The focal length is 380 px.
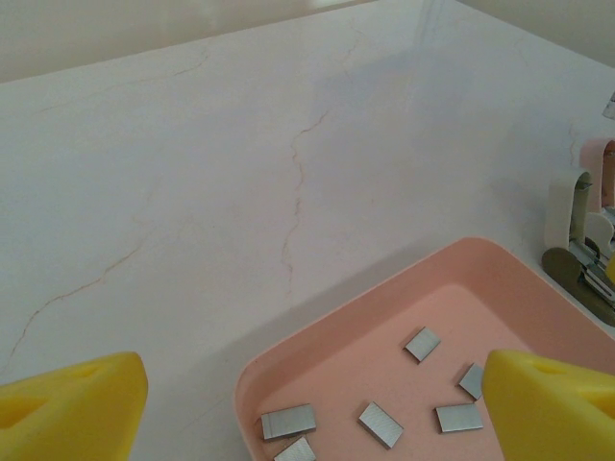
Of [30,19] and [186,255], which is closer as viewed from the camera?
[186,255]

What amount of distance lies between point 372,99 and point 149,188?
0.826ft

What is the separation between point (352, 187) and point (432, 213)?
6.9cm

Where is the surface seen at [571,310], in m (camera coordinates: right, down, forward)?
(0.145, 0.044, 0.205)

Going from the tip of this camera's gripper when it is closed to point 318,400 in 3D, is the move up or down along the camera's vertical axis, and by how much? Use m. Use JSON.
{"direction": "down", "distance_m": 0.057}

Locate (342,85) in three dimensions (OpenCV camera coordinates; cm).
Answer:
(3.9, -16.3, 42.7)

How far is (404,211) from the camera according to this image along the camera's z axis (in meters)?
0.30

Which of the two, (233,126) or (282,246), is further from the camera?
(233,126)

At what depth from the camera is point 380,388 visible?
0.21 meters

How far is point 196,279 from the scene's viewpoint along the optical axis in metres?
0.25

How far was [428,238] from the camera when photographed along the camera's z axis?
28.7 centimetres

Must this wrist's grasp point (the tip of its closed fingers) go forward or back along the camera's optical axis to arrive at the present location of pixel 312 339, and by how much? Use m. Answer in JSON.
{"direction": "forward", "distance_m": 0.102}

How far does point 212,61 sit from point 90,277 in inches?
12.06

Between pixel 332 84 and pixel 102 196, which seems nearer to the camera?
pixel 102 196

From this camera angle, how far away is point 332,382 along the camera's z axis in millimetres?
210

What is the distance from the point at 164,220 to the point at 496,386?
0.25 metres

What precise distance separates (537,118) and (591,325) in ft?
0.96

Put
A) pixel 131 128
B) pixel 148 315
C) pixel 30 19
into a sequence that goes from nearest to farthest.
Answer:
pixel 148 315
pixel 131 128
pixel 30 19

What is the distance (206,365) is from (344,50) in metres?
0.43

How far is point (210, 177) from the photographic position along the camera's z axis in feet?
1.04

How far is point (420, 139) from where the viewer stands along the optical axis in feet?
1.22

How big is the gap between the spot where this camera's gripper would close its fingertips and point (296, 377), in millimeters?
125

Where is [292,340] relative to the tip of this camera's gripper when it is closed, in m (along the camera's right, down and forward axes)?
(-0.009, 0.019, 0.091)

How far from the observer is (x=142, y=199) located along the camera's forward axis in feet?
0.96

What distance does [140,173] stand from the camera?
0.31 metres

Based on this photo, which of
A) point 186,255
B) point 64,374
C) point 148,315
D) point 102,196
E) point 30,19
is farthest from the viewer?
point 30,19

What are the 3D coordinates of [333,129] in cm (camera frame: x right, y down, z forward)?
(2.5, -9.9, 37.2)
